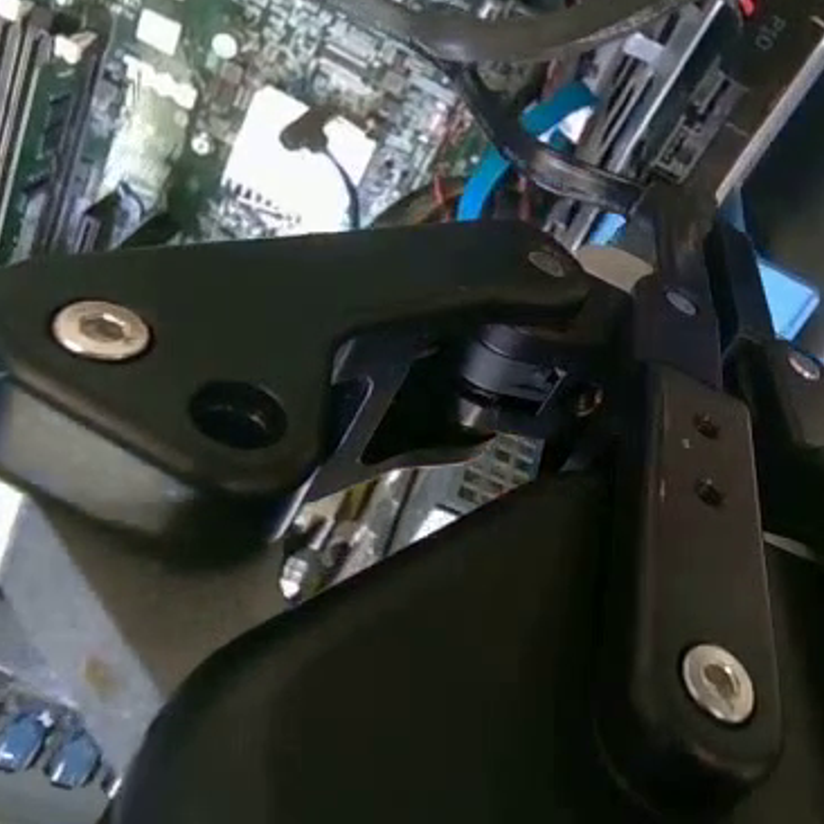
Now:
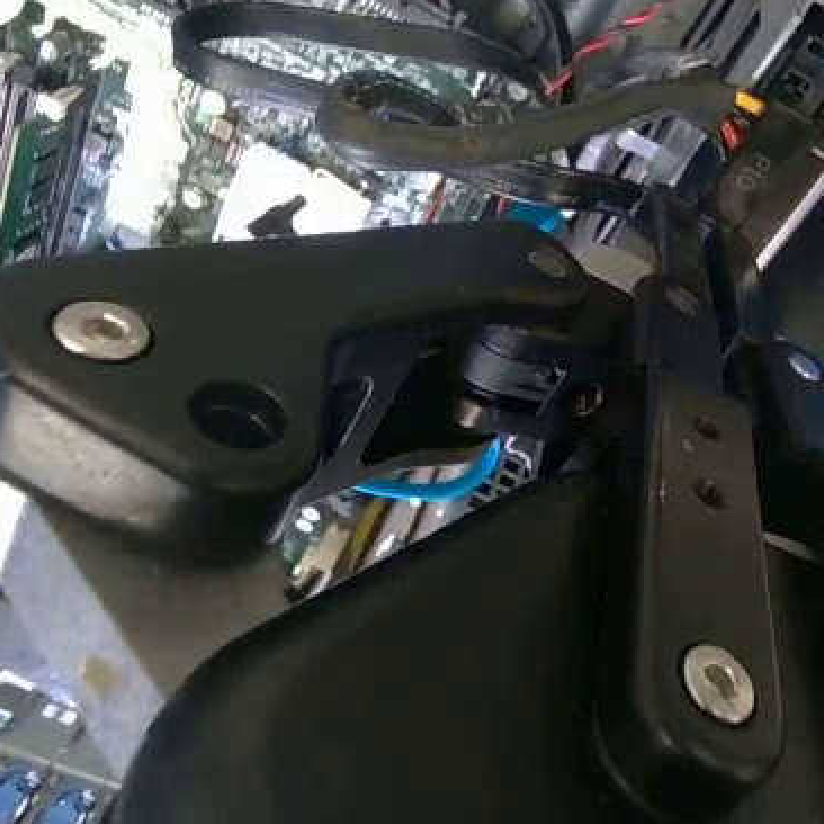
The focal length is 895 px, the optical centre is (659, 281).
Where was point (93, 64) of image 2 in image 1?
[106, 10]
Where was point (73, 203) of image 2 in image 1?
[80, 153]
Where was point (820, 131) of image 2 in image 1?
out of view
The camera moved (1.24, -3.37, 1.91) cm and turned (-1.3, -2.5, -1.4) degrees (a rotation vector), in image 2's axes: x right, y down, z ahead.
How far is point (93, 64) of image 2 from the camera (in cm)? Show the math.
Same point in image 1: (106, 10)
Lens distortion: small
Corrected for the turn = (106, 10) rotated by (1.3, 2.5, 1.4) degrees = (162, -18)
Shift in y = -18 - 64 = -82 px
Pixels from centre = -18 - 281 = -299 px
Depth = (focal length * move down - pixels from centre * move ahead) / shift = (895 * (-3.37) - (-299) * 1.91) / (-82) = (-3016.15 - (-571.09)) / (-82) = -2445.06 / (-82) = 29.8 cm
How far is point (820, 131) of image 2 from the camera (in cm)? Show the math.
Same point in image 1: out of view, so can't triangulate
Depth by eye: about 15.3 cm
